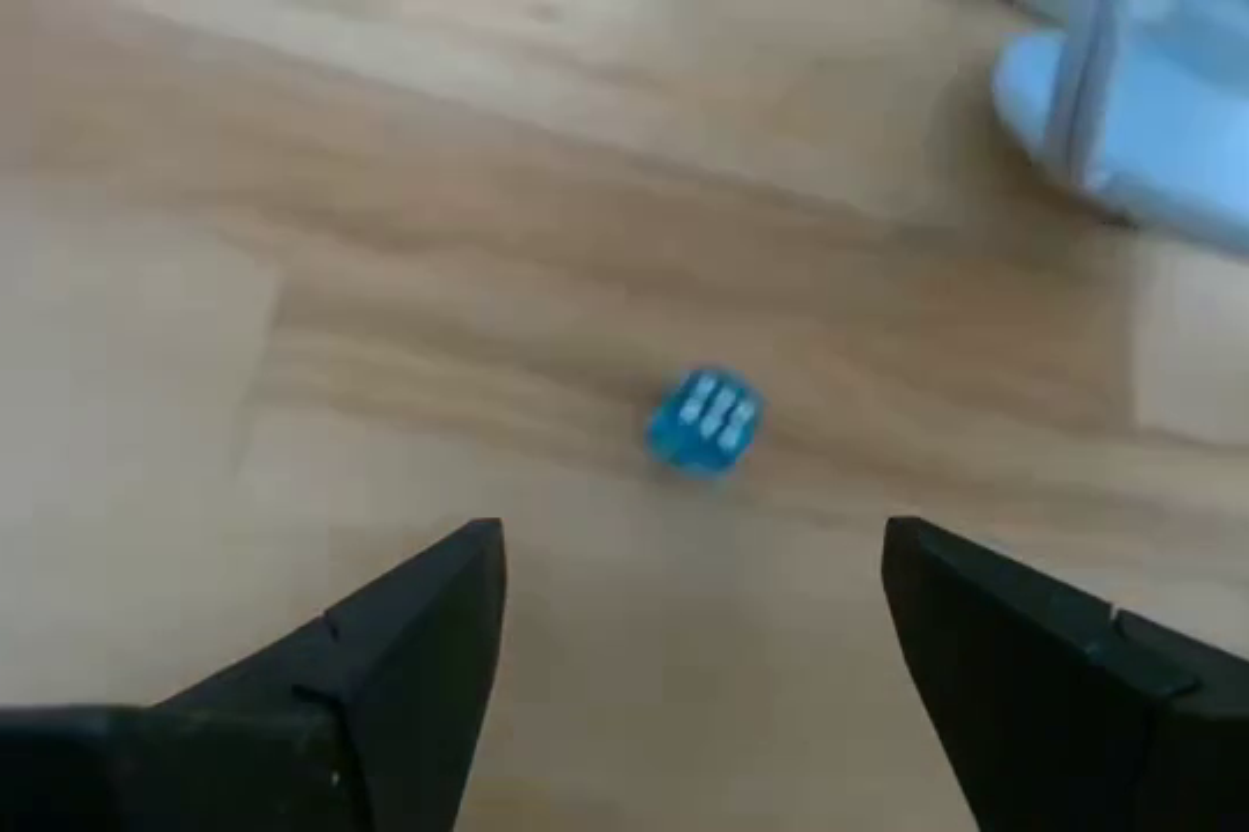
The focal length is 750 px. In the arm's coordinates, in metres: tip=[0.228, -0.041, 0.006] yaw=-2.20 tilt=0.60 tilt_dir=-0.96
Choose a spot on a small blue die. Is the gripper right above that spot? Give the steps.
Small blue die: at (704, 421)
Going straight down, the gripper lands at: (664, 545)
Gap right in the image ≈ 0.004 m
Gap up in the image ≈ 0.022 m
Image right, in the arm's axes = (cos(yaw), sin(yaw)) = (cos(-2.20), sin(-2.20)) = (-0.589, -0.808)
Image up, in the arm's axes = (-sin(yaw), cos(yaw)) = (0.808, -0.589)
Move = gap right × image right + gap up × image up = 0.004 × (-0.589, -0.808) + 0.022 × (0.808, -0.589) = (0.015, -0.016) m
Target = tip + move = (0.228, -0.041) + (0.015, -0.016) = (0.243, -0.057) m
Distance to move = √(0.015² + (-0.016)²) = 0.022 m
Lined up (within 0.02 m)? 0.022 ≥ 0.02, so no
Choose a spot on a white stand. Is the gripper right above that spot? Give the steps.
White stand: at (1180, 128)
Going straight down, the gripper lands at: (664, 545)
Gap right in the image ≈ 0.113 m
Gap up in the image ≈ 0.091 m
Image right, in the arm's axes = (cos(yaw), sin(yaw)) = (cos(-2.20), sin(-2.20)) = (-0.589, -0.808)
Image up, in the arm's axes = (-sin(yaw), cos(yaw)) = (0.808, -0.589)
Move = gap right × image right + gap up × image up = 0.113 × (-0.589, -0.808) + 0.091 × (0.808, -0.589) = (0.007, -0.145) m
Target = tip + move = (0.228, -0.041) + (0.007, -0.145) = (0.235, -0.186) m
Distance to move = √(0.007² + (-0.145)²) = 0.145 m
Lined up (within 0.02 m)? 0.145 ≥ 0.02, so no
